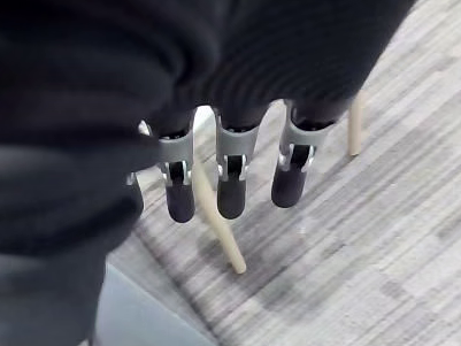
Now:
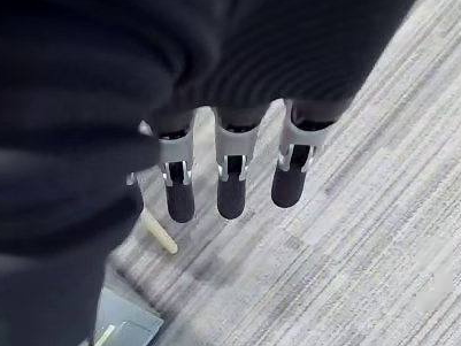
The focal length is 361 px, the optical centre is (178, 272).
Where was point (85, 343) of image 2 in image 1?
on the gripper
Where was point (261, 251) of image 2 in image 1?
[351, 291]
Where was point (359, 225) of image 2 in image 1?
out of view
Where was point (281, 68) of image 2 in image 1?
on the gripper
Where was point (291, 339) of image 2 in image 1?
out of view
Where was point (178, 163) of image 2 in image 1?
on the gripper
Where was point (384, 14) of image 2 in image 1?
on the gripper
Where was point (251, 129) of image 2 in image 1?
on the gripper
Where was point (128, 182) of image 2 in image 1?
on the gripper
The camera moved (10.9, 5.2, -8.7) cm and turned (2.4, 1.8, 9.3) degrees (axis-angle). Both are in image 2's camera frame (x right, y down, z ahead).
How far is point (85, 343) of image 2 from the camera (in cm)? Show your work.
In image 1: it moves with the camera, so can't triangulate
Depth ~ 7.2 cm
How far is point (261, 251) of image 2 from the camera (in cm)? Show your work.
In image 1: (351, 291)
Lens distortion: small
Corrected for the turn = (351, 291) rotated by (-2.4, -1.8, -9.3) degrees = (340, 279)
Disparity in x = 340 - 261 = 79 px
Pixels from centre = 340 - 178 = 162 px
Depth = (focal length * move right - pixels from centre * move ahead) / disparity = (361 * 10.9 - 162 * (-8.7)) / 79 = (3934.9 - (-1409.4)) / 79 = 5344.3 / 79 = 67.6 cm
